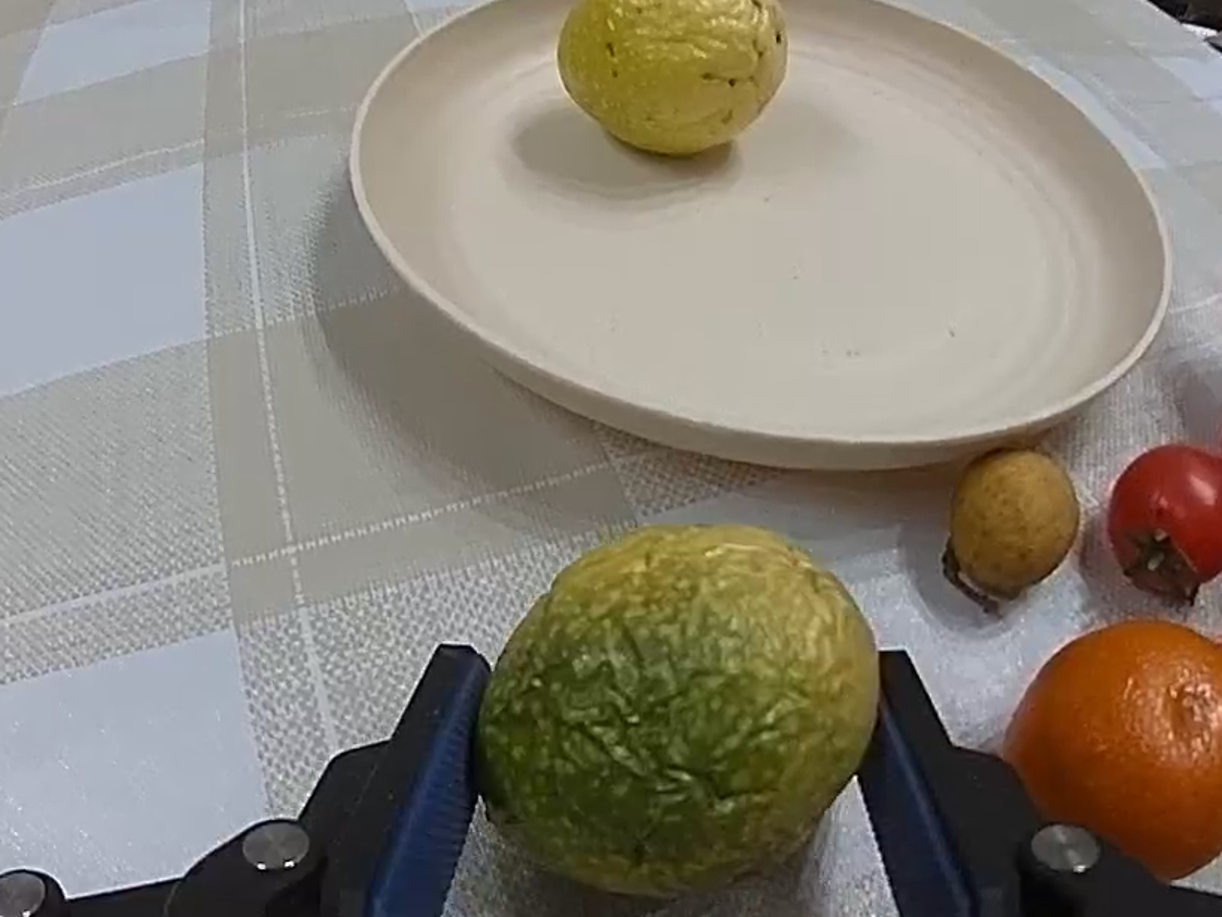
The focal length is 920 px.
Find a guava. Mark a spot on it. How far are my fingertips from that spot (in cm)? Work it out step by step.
Where the fingertips would meet: pixel (669, 668), depth ~ 13.1 cm
Guava: pixel (680, 704), depth ~ 9.3 cm
Forward = object depth - fingertip depth = 9.3 - 13.1 = -3.8 cm
Right of the fingertips ~ 0.1 cm
Down from the fingertips ~ -0.6 cm
Distance = sqrt(forward**2 + right**2 + down**2) = sqrt((-3.8)**2 + 0.1**2 + (-0.6)**2) = 3.8 cm
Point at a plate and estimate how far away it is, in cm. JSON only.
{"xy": [920, 260], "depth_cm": 21.1}
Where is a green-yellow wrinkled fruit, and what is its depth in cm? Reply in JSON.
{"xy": [672, 43], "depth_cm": 19.2}
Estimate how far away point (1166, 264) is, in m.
0.189
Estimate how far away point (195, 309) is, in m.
0.184
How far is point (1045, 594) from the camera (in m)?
0.156
